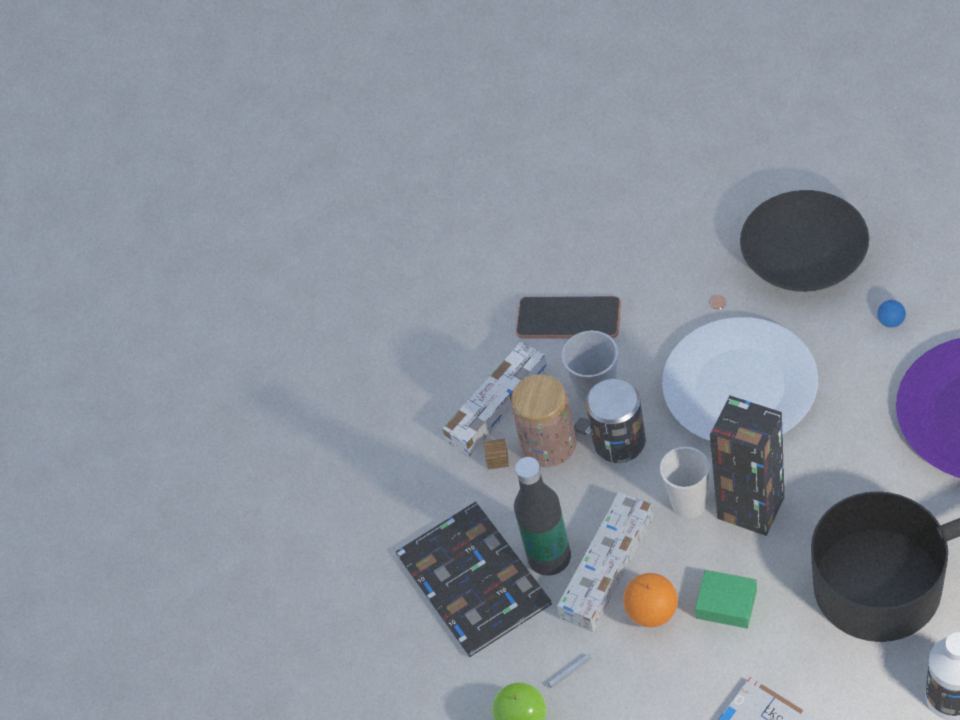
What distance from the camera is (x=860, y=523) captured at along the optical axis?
2426 mm

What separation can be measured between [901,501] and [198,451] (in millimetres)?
1005

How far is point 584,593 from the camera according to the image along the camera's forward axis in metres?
2.41

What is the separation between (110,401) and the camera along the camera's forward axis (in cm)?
276.1

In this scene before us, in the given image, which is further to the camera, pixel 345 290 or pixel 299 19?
pixel 299 19

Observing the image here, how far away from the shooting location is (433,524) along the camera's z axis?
100.53 inches

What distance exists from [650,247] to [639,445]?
0.37 metres

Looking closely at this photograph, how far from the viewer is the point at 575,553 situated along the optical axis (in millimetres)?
2493

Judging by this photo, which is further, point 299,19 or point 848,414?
point 299,19

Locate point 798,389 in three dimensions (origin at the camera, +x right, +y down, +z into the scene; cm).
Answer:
(44.6, 4.1, 257.6)

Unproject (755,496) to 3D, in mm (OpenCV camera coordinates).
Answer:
(358, 177, 2391)

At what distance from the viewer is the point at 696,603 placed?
2390mm

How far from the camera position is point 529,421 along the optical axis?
2.49 metres

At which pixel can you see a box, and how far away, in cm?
(726, 599), 238.7 cm

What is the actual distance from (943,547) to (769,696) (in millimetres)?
290

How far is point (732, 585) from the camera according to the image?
7.864 ft

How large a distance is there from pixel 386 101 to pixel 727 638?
3.678 ft

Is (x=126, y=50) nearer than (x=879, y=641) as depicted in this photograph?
No
